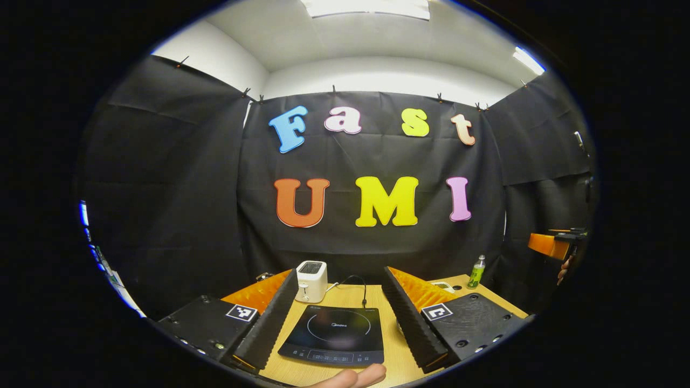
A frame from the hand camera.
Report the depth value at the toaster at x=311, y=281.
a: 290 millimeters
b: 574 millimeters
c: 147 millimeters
b
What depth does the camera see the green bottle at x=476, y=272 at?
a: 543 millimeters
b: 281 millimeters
a
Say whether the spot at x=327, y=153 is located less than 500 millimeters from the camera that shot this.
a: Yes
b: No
b
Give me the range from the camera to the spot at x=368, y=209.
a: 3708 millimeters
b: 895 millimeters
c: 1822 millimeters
b
